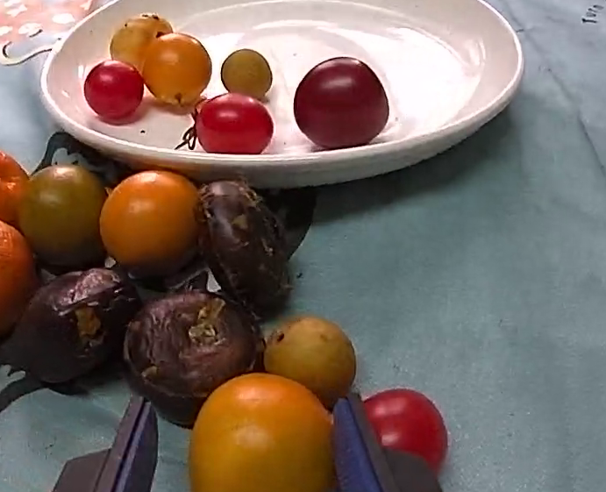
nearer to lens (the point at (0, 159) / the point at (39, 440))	the point at (39, 440)
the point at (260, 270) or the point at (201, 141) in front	the point at (260, 270)
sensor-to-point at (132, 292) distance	161 millimetres
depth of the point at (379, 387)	158 millimetres
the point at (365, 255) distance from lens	196 millimetres
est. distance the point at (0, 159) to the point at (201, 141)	87 millimetres
